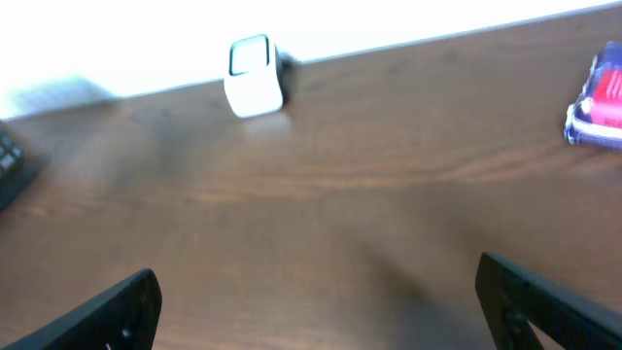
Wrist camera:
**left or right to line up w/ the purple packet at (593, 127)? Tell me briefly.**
Right, that's it.

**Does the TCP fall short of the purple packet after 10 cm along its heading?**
Yep

